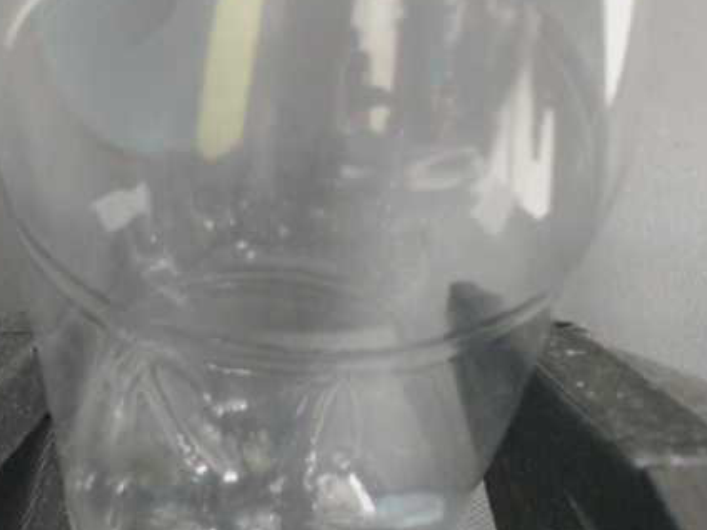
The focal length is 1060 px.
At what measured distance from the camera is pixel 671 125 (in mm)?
194

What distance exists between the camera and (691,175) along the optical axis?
18.8cm

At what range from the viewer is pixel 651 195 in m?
0.18

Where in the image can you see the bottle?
(297, 232)

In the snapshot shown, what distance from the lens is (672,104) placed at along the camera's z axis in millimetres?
197

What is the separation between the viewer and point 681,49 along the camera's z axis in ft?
0.67
